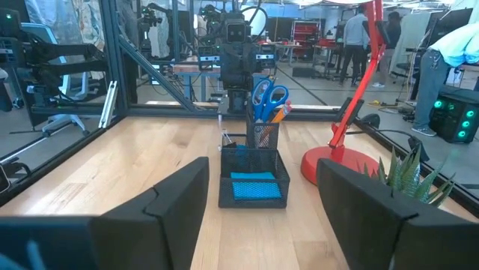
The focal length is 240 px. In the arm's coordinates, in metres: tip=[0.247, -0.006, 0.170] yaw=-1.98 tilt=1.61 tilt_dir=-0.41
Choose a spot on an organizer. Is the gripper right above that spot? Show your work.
Organizer: at (242, 190)
Where the gripper would land: below the picture
Error right in the picture ≈ -0.002 m
Error up in the picture ≈ 0.240 m
Picture right, in the arm's axes = (cos(yaw), sin(yaw)) = (cos(-1.98), sin(-1.98)) = (-0.398, -0.917)
Picture up, in the arm's axes = (-sin(yaw), cos(yaw)) = (0.917, -0.398)
Move = error right · picture right + error up · picture up = -0.002 · (-0.398, -0.917) + 0.240 · (0.917, -0.398) = (0.221, -0.094) m
Target = tip + move = (0.247, -0.006) + (0.221, -0.094) = (0.468, -0.100) m
Distance to move = √(0.221² + (-0.094)²) = 0.240 m
Lined up (within 0.02 m)? 0.240 ≥ 0.02, so no
